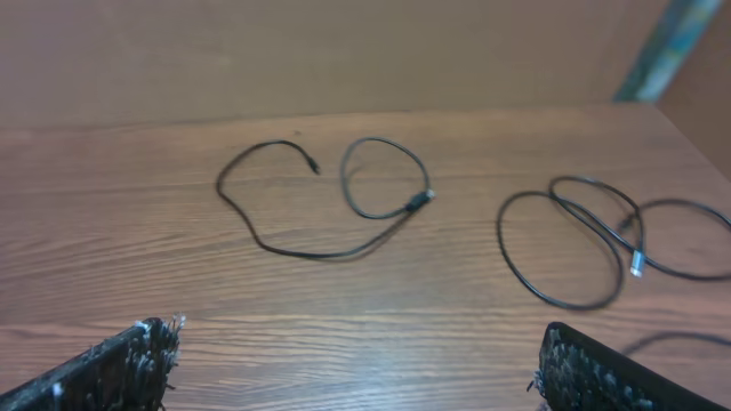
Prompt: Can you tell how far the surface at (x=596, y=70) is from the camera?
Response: ~613 millimeters

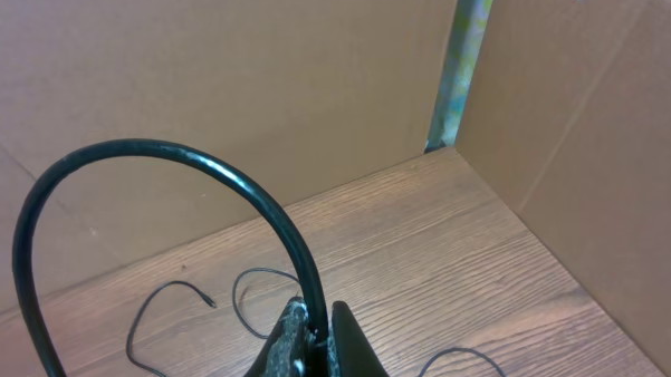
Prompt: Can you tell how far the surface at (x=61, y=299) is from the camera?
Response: ~659 millimeters

